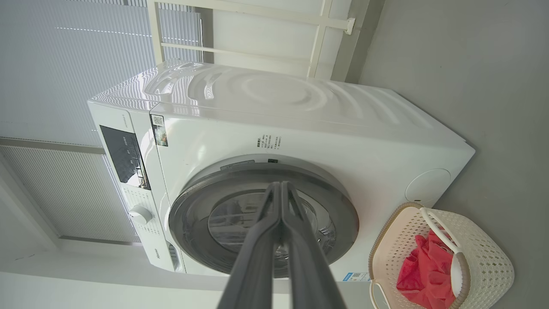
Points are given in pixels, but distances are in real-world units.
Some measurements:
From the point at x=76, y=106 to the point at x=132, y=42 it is three hundred forty-seven millimetres.
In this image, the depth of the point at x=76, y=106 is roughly seven hundred fifty-one millimetres.
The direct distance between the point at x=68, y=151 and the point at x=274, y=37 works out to nine hundred twenty-two millimetres.
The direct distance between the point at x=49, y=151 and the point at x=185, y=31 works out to seven hundred eighty-three millimetres.
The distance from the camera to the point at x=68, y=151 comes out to eight hundred thirty-eight millimetres.
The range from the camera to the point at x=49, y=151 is eight hundred fifty-nine millimetres.
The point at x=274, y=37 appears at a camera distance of six hundred fifty millimetres.
